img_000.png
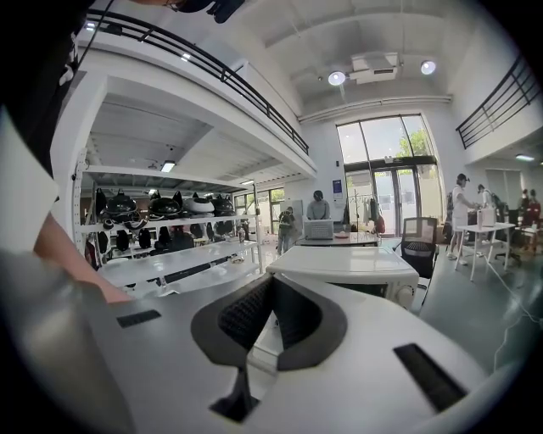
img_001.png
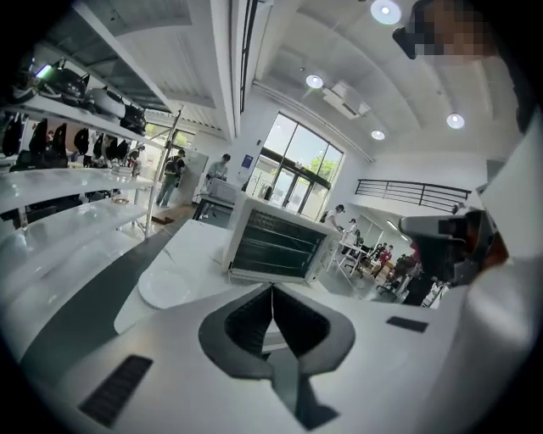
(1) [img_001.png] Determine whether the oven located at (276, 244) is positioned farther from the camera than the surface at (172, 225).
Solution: Nope.
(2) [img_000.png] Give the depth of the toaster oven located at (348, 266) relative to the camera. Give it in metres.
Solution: 0.32 metres.
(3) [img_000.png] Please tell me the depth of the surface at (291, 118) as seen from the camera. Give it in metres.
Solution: 4.17 metres.
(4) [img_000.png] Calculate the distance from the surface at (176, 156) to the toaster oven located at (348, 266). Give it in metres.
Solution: 3.66 metres.
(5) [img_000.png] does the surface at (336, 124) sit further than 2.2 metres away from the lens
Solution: Yep.
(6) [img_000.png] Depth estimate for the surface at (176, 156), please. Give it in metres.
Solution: 2.49 metres.
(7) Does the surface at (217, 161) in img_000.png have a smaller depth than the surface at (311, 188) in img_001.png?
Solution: Yep.
